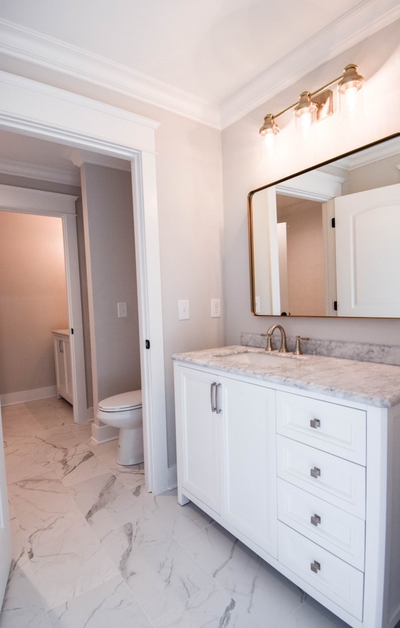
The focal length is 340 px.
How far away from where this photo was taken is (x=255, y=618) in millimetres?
1218

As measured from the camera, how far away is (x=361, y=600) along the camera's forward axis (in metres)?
1.03

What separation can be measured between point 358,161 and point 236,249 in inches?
35.5

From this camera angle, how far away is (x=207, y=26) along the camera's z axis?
5.11 feet

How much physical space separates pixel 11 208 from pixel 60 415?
2.09 meters

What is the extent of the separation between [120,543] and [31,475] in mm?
1036

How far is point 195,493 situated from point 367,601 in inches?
36.5

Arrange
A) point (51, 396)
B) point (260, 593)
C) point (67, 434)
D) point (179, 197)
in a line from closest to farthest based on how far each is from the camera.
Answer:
point (260, 593) < point (179, 197) < point (67, 434) < point (51, 396)

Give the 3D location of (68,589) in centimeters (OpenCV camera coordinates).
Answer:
(-53, 112, 137)

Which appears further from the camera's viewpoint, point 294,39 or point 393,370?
point 294,39

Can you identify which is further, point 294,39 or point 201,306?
point 201,306

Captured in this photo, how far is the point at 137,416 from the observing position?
237 cm

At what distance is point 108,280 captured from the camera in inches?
114

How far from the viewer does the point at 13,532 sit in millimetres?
1733

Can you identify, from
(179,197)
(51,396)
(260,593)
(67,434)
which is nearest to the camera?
(260,593)

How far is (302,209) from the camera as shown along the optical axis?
5.92ft

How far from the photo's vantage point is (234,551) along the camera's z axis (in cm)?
155

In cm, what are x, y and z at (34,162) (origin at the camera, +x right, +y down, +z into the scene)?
(-145, -132, 295)

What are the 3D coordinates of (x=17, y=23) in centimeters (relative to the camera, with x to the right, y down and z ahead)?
(-81, -129, 150)

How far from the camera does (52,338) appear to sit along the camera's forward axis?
14.0ft

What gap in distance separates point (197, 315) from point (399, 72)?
155 centimetres

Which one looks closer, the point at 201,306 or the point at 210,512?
the point at 210,512

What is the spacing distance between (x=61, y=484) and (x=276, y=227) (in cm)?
210
